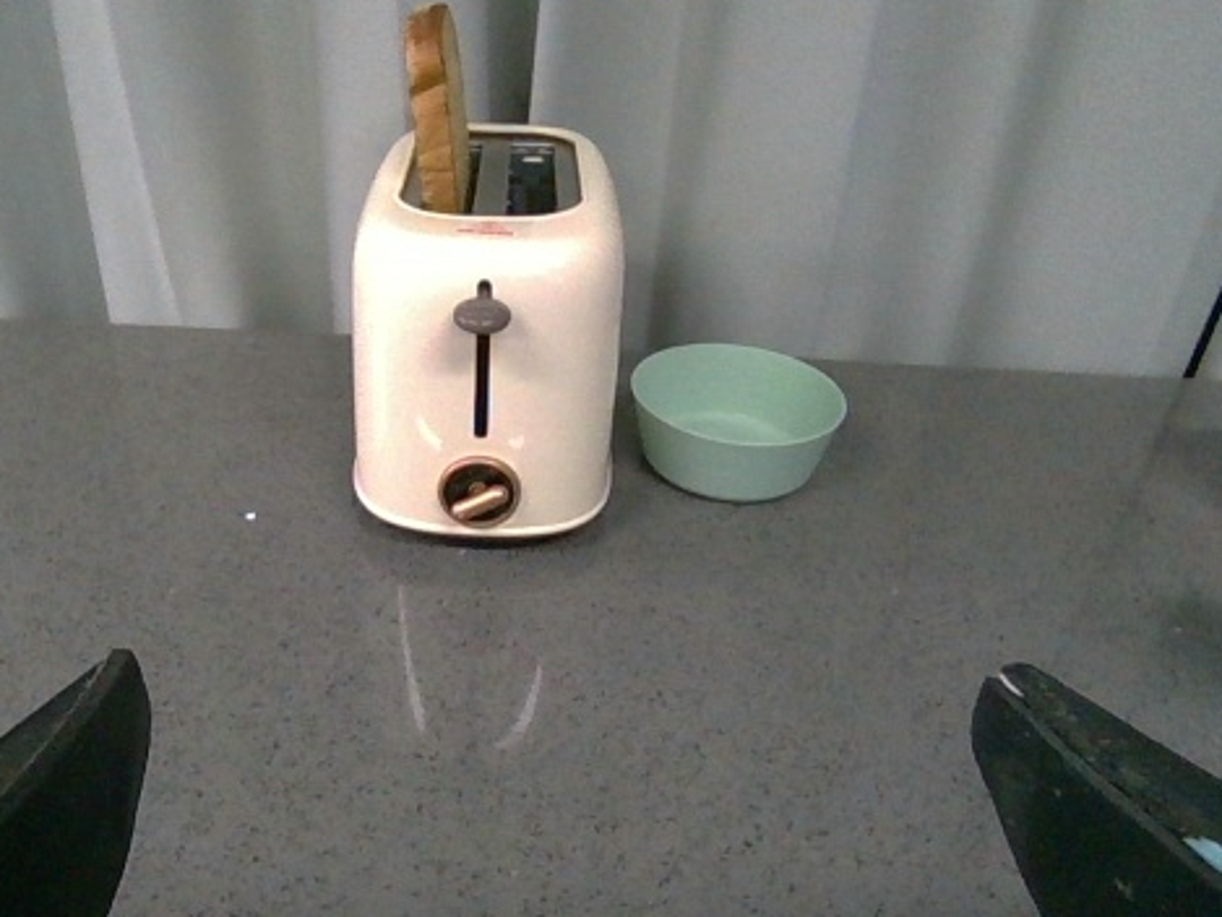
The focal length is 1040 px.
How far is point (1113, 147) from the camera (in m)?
0.649
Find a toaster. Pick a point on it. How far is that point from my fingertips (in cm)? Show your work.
Where the fingertips would meet: at (551, 695), depth ≈ 10.2 cm
Toaster: at (488, 311), depth ≈ 44.4 cm
Forward = object depth - fingertip depth = 44.4 - 10.2 = 34.2 cm
Right of the fingertips ≈ 0.3 cm
Down from the fingertips ≈ -9.2 cm
Total distance = √(forward² + right² + down²) = √(34.2² + 0.3² + (-9.2)²) = 35.4 cm
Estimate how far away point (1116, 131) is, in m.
0.644
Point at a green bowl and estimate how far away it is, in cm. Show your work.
Location: (749, 446)
Edges: (639, 423), (840, 423)
Apparent size = 840 - 639 = 201 px
Actual size ≈ 11.0 cm
Depth = focal length × actual size / apparent size = 1040 × 11.0 / 201 = 56.9 cm
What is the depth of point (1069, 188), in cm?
66.9
